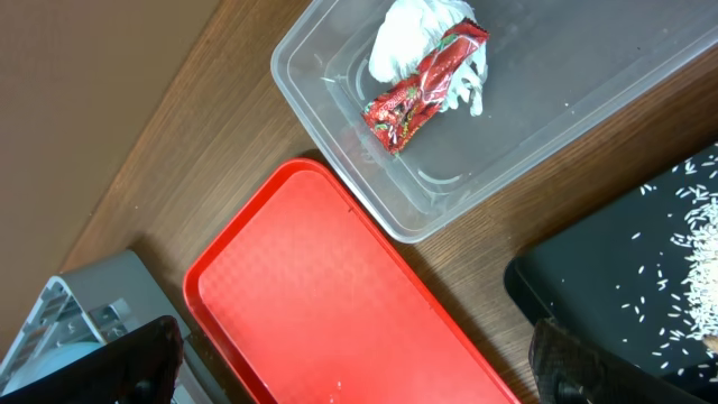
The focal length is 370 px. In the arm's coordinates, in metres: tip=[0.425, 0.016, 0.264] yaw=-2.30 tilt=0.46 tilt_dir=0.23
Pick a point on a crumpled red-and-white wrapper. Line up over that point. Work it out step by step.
Crumpled red-and-white wrapper: at (421, 77)
Going straight down, the gripper lands at: (452, 211)
Gap right in the picture ~ -0.036 m
Gap up in the picture ~ 0.099 m
Picture right, in the arm's axes = (cos(yaw), sin(yaw)) = (cos(-2.30), sin(-2.30)) = (-0.666, -0.746)
Picture up, in the arm's axes = (-sin(yaw), cos(yaw)) = (0.746, -0.666)
Move = gap right * picture right + gap up * picture up = -0.036 * (-0.666, -0.746) + 0.099 * (0.746, -0.666) = (0.098, -0.039) m
Goal = tip + move = (0.425, 0.016) + (0.098, -0.039) = (0.523, -0.023) m
Distance to move = sqrt(0.098**2 + (-0.039)**2) = 0.105 m
Lined up to begin with (within 0.02 m)? 0.105 >= 0.02, so no
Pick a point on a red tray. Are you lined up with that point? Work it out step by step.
Red tray: at (325, 303)
Going straight down, the gripper lands at: (452, 211)
Gap right in the picture ~ -0.152 m
Gap up in the picture ~ -0.139 m
Picture right, in the arm's axes = (cos(yaw), sin(yaw)) = (cos(-2.30), sin(-2.30)) = (-0.666, -0.746)
Picture up, in the arm's axes = (-sin(yaw), cos(yaw)) = (0.746, -0.666)
Move = gap right * picture right + gap up * picture up = -0.152 * (-0.666, -0.746) + (-0.139) * (0.746, -0.666) = (-0.002, 0.206) m
Goal = tip + move = (0.425, 0.016) + (-0.002, 0.206) = (0.423, 0.222) m
Distance to move = sqrt((-0.002)**2 + 0.206**2) = 0.206 m
Lined up (within 0.02 m)? 0.206 >= 0.02, so no
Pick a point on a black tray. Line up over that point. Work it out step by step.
Black tray: at (628, 258)
Going straight down, the gripper lands at: (452, 211)
Gap right in the picture ~ 0.132 m
Gap up in the picture ~ -0.046 m
Picture right, in the arm's axes = (cos(yaw), sin(yaw)) = (cos(-2.30), sin(-2.30)) = (-0.666, -0.746)
Picture up, in the arm's axes = (-sin(yaw), cos(yaw)) = (0.746, -0.666)
Move = gap right * picture right + gap up * picture up = 0.132 * (-0.666, -0.746) + (-0.046) * (0.746, -0.666) = (-0.122, -0.068) m
Goal = tip + move = (0.425, 0.016) + (-0.122, -0.068) = (0.303, -0.052) m
Distance to move = sqrt((-0.122)**2 + (-0.068)**2) = 0.140 m
Lined up to begin with (within 0.02 m)? 0.140 >= 0.02, so no
